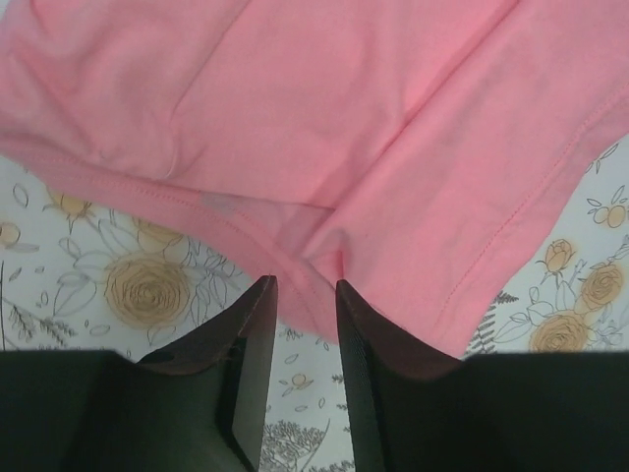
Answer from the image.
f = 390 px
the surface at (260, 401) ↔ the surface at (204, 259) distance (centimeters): 9.1
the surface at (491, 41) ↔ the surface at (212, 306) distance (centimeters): 18.0
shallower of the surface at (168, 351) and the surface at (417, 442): surface at (417, 442)
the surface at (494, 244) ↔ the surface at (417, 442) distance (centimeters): 17.2
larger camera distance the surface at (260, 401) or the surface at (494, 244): surface at (494, 244)
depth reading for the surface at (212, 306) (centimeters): 19.2
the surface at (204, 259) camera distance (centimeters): 18.5
